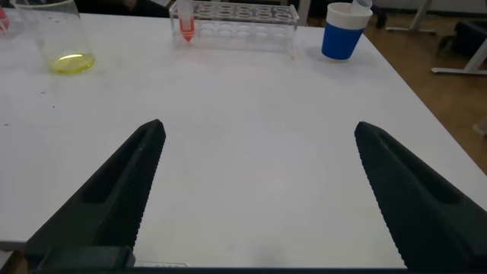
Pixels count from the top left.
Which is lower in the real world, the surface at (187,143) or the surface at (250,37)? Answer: surface at (187,143)
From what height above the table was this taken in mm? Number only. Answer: 228
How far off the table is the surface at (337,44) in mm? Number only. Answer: 38
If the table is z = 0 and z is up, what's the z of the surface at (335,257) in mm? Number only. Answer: 0
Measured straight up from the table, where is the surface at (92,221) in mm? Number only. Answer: 149
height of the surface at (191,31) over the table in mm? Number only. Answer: 31
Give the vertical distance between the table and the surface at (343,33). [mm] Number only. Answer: 61
